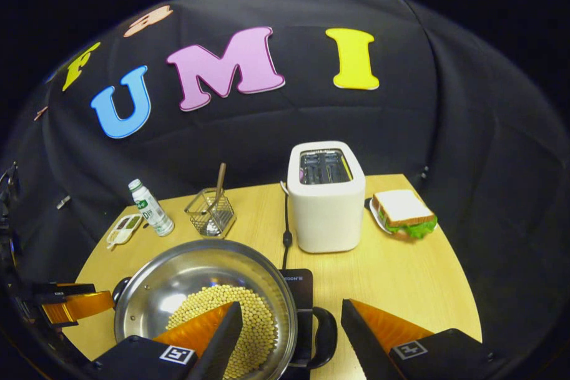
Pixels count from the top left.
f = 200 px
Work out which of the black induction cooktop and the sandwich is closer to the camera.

the black induction cooktop

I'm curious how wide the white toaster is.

4.3 inches

